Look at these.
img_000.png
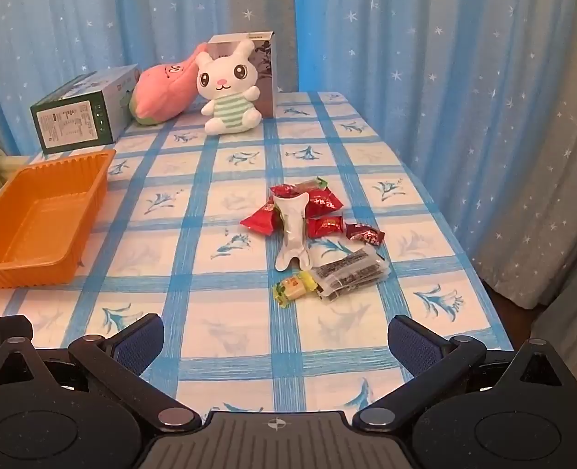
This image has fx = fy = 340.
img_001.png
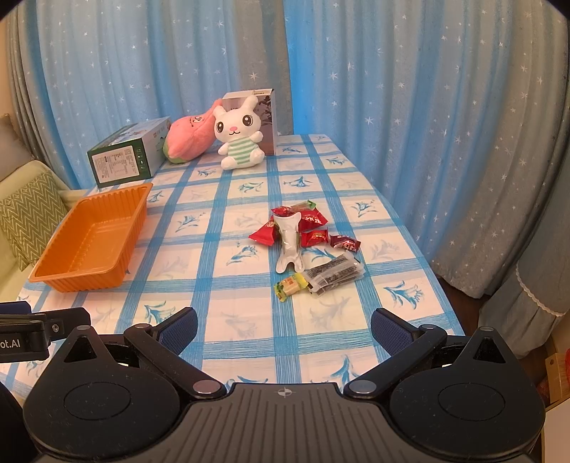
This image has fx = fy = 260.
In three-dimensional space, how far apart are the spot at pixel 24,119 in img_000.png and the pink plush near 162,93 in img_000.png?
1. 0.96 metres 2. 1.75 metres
1. 0.96 metres

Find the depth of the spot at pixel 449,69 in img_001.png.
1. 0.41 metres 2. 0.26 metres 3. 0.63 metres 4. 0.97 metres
3. 0.63 metres

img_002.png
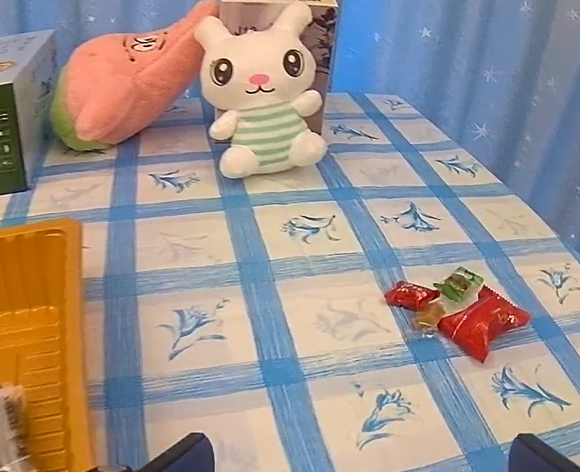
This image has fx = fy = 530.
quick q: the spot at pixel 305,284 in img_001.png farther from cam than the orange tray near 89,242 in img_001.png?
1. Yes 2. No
2. No

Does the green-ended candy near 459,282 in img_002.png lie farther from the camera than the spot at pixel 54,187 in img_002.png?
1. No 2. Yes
1. No

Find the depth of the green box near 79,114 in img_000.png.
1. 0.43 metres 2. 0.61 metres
2. 0.61 metres

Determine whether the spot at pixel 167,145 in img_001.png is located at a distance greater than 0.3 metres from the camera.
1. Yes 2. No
1. Yes

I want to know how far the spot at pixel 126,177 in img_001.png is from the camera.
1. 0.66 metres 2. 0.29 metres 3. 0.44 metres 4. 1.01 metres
1. 0.66 metres

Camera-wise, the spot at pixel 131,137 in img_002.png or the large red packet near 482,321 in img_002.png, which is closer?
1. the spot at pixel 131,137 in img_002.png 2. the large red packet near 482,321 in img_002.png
2. the large red packet near 482,321 in img_002.png

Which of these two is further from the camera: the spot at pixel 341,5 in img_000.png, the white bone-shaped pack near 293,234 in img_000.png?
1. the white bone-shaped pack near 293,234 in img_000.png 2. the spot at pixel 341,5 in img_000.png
2. the spot at pixel 341,5 in img_000.png

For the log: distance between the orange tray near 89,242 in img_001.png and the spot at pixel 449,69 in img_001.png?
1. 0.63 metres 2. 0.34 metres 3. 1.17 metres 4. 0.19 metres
3. 1.17 metres

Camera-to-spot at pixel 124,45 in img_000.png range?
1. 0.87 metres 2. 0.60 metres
1. 0.87 metres

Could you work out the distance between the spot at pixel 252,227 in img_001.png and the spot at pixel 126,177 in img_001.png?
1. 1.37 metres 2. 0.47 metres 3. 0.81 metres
2. 0.47 metres

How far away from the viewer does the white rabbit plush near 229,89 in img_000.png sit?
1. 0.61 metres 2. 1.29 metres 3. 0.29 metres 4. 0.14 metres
1. 0.61 metres

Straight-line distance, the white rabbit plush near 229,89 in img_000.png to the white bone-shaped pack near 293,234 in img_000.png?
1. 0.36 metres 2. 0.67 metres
1. 0.36 metres

